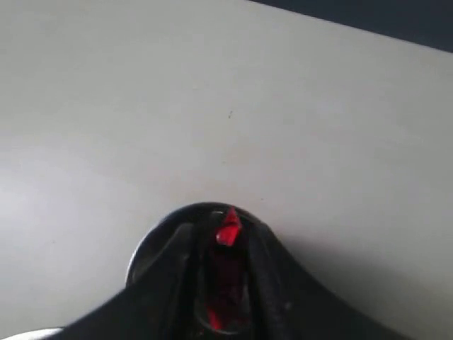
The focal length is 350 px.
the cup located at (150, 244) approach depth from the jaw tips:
1.9cm
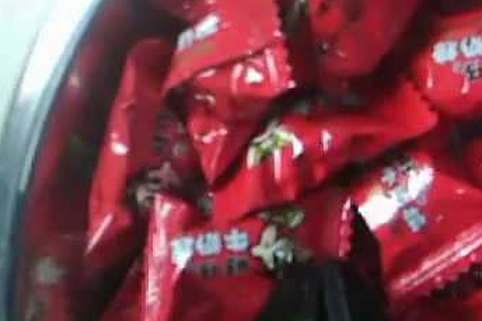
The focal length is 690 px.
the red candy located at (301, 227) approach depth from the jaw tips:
1.3cm
